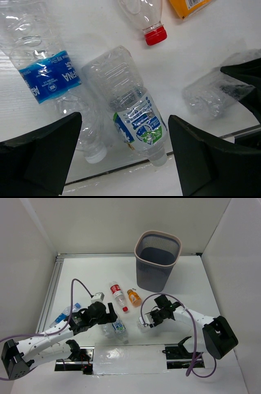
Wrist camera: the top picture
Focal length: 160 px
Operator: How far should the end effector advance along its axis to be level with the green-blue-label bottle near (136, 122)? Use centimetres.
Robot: 2.7
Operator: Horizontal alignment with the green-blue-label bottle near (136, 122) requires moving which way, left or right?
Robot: right
